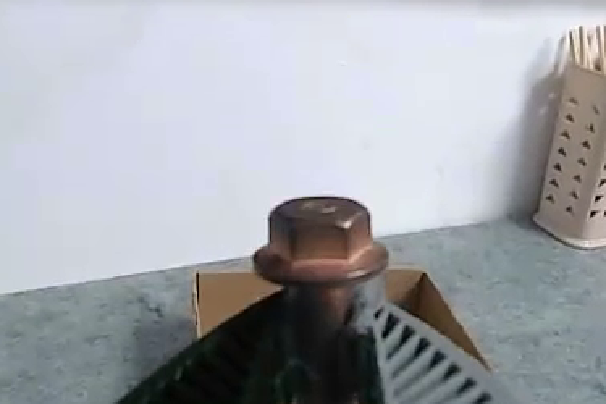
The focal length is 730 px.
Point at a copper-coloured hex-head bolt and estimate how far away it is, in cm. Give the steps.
Position in the image: (320, 236)
Opposite edges: (269, 240), (374, 240)
Size in pixels = 374 - 269 = 105 px
Actual size ≈ 1.6 cm
Depth = focal length · actual size / size in pixels = 730 · 1.6 / 105 = 11.1 cm
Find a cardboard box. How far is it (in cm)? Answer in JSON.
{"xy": [223, 296], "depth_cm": 46.0}
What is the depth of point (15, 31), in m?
0.440
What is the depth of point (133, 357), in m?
0.454
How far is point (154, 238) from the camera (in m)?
0.540
